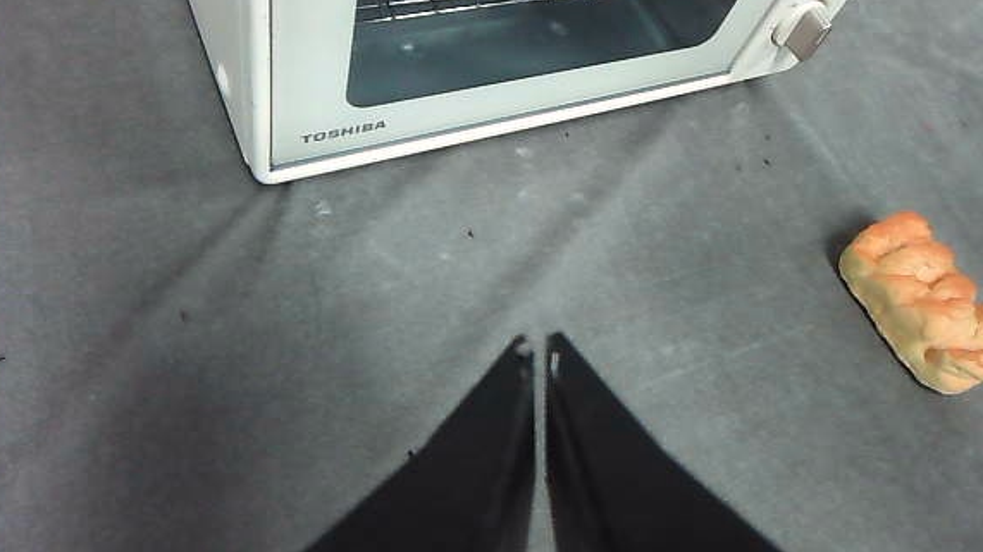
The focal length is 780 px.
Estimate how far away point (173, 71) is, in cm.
43.6
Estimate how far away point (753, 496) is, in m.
0.384
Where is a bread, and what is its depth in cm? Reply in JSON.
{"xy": [951, 341], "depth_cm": 41.6}
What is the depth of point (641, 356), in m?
0.411
